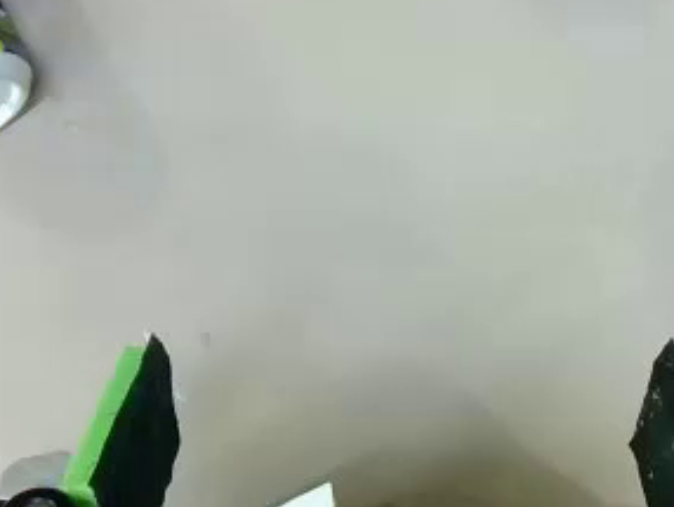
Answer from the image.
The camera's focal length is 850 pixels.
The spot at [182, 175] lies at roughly 25.5 centimetres from the camera.
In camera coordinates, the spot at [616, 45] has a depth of 23.4 centimetres.
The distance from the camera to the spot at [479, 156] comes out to 24.1 centimetres.
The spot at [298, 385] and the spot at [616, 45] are 13.6 centimetres apart.
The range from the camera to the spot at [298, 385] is 25.0 centimetres.
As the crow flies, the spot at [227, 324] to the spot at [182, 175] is 4.7 centimetres.
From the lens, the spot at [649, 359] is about 23.4 centimetres away.
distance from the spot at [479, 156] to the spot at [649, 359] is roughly 7.7 centimetres
